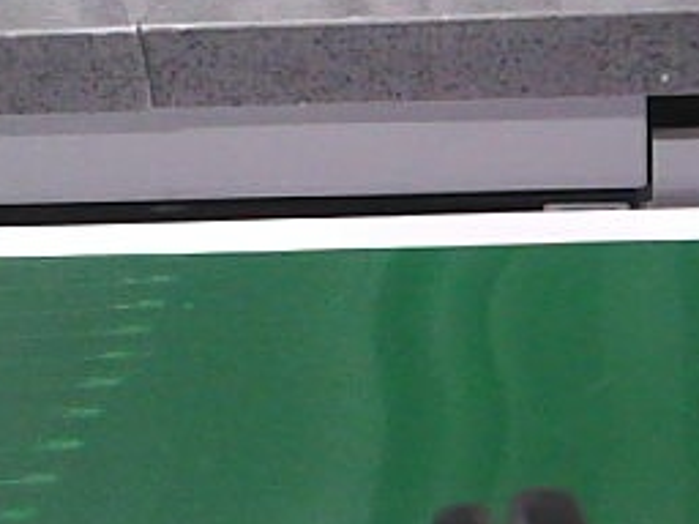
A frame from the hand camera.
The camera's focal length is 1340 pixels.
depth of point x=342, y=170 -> approximately 62.9 centimetres
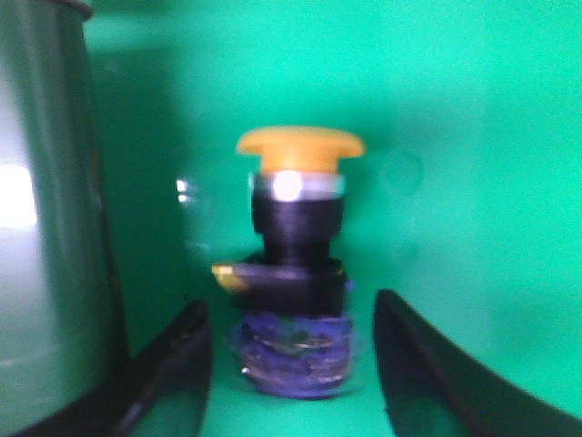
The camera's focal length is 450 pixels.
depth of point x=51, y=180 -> approximately 8.9 centimetres
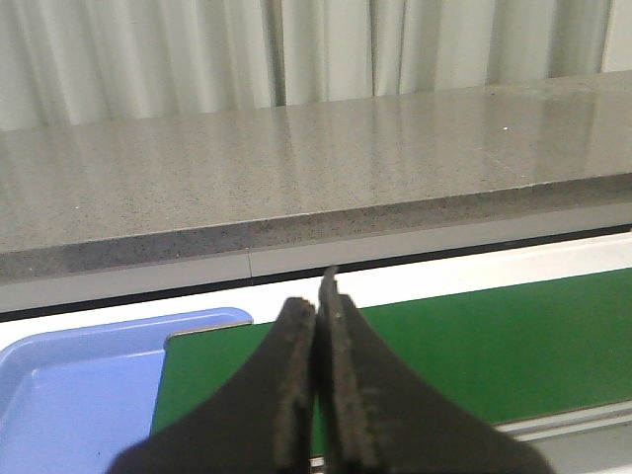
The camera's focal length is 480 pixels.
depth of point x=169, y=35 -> approximately 110.7 centimetres
